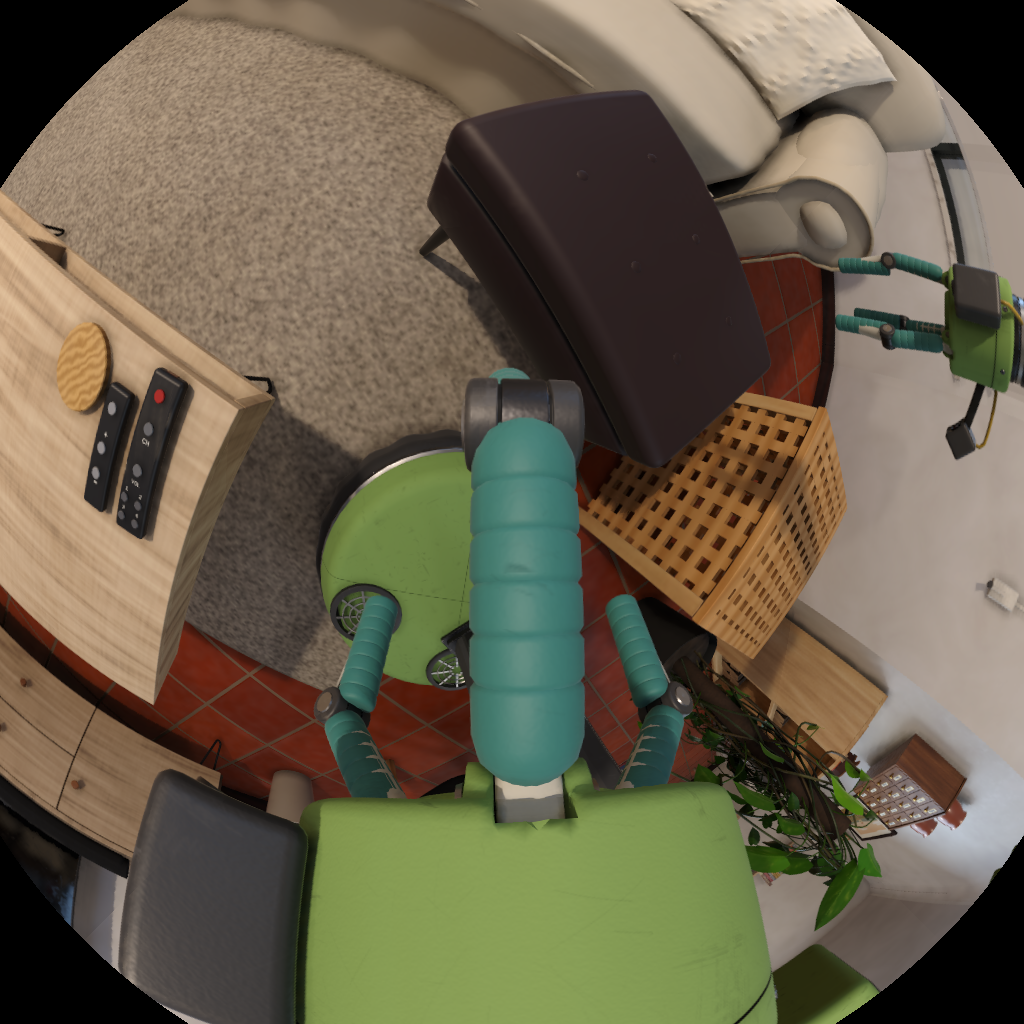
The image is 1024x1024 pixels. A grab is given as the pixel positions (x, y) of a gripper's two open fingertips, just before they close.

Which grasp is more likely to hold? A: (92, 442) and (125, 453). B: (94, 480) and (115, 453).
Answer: A

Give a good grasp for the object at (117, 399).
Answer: [[92, 436], [124, 468]]

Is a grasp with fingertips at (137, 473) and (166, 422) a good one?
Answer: No

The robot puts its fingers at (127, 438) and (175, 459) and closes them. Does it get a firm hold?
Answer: Yes

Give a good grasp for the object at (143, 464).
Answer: [[127, 437], [175, 462]]

